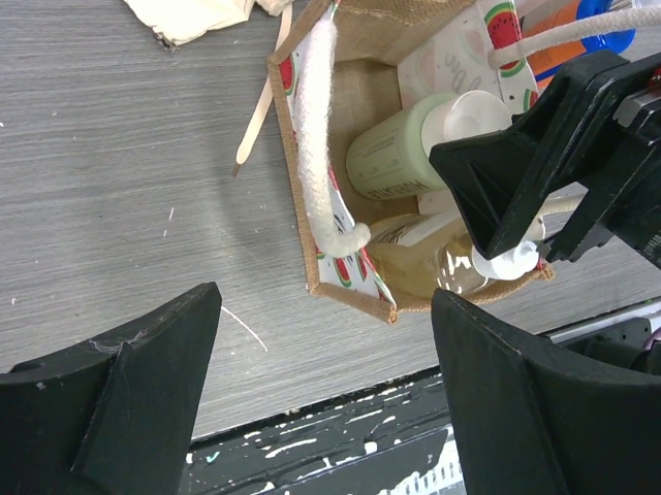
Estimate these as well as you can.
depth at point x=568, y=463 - 6.8 cm
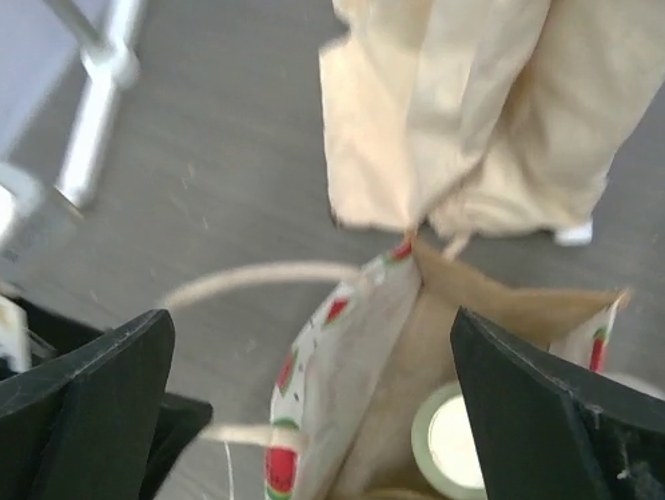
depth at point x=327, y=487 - 40.9 cm
